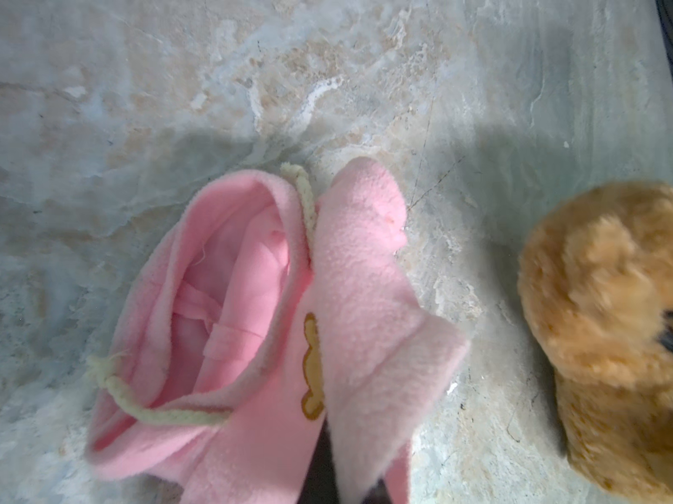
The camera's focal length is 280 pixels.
the point at (456, 351) compared to the point at (266, 99), nearer	The point at (456, 351)
camera depth of the point at (254, 63)	177 millimetres
closest to lens, the point at (4, 412) or the point at (534, 203)	The point at (4, 412)
closer to viewer the point at (462, 257) vs the point at (6, 26)	The point at (6, 26)
Distance (the point at (254, 63), the point at (456, 351))	187 millimetres
distance between the point at (462, 257) and the point at (534, 203)	110 millimetres
the point at (6, 26) to the point at (266, 99) dist	116 millimetres
